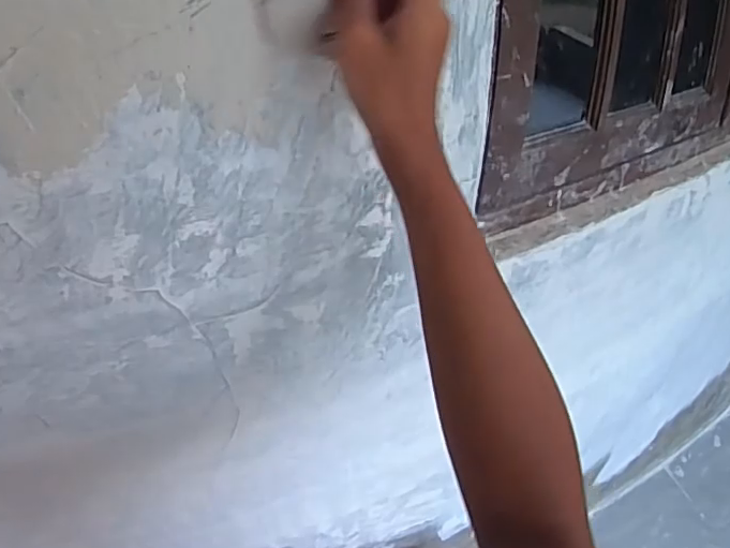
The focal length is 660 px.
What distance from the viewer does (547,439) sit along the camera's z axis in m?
0.387

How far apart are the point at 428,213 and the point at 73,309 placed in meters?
0.276

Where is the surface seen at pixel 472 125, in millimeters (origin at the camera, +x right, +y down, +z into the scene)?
(97, -123, 557)

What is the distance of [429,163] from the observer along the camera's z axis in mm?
373

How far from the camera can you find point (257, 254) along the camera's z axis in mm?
520

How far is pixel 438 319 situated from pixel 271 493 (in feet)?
1.567

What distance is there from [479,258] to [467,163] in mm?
215

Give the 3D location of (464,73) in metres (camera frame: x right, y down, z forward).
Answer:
(0.087, -0.158, 0.520)

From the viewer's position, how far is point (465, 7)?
0.481 metres

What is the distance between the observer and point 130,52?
1.208 feet

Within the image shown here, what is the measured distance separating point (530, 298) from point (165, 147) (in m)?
0.496

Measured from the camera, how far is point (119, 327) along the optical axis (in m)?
0.498

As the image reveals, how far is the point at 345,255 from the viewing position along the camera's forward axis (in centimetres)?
57.0

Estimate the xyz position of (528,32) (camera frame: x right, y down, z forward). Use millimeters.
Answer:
(165, -212, 577)

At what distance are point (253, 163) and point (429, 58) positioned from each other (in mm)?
157

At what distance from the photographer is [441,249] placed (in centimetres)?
38.0

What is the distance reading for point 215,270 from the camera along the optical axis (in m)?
0.509
